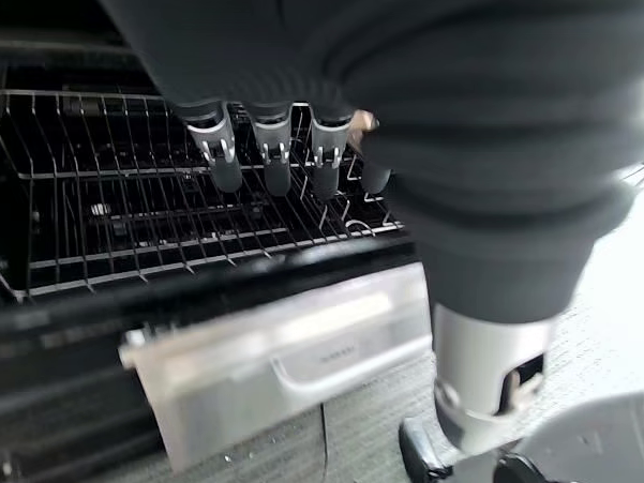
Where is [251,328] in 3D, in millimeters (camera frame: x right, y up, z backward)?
(-35, -43, -164)

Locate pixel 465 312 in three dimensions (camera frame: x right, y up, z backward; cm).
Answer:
(3.2, -1.6, -7.4)

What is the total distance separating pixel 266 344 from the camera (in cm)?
18.1

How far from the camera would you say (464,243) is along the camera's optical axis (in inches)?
2.49

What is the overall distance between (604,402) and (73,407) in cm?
43.9

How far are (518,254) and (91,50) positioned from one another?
289 mm

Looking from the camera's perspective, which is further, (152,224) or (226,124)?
(152,224)

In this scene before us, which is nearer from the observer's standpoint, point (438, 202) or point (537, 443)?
point (438, 202)

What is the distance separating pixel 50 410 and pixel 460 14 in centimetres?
21.9

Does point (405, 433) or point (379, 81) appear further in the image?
point (405, 433)

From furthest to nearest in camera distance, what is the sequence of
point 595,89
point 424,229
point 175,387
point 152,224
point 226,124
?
point 152,224 → point 175,387 → point 226,124 → point 424,229 → point 595,89

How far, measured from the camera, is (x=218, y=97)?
89 millimetres

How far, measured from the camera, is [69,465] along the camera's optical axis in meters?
0.208

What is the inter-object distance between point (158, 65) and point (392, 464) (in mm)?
748

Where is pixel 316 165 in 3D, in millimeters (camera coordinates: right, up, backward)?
(-3, 41, -182)

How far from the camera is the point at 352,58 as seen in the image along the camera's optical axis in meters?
0.060

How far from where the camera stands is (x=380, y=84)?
0.060m

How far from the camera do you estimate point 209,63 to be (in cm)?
7.5

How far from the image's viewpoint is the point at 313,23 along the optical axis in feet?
0.187

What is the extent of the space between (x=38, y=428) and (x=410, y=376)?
0.712 meters

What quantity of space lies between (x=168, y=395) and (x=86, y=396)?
1.48 inches

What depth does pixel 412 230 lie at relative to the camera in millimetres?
73

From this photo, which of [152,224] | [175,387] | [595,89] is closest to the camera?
[595,89]
